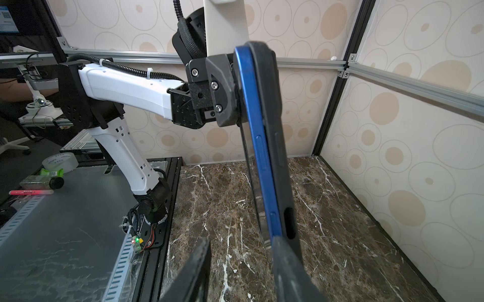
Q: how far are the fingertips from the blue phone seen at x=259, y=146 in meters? 0.054 meters
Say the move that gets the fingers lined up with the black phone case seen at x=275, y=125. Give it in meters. Right: 0.018 meters; up: 0.059 meters
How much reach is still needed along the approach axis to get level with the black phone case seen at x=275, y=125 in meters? 0.021 meters
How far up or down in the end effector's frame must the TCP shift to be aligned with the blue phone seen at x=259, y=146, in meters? Up: 0.050 meters
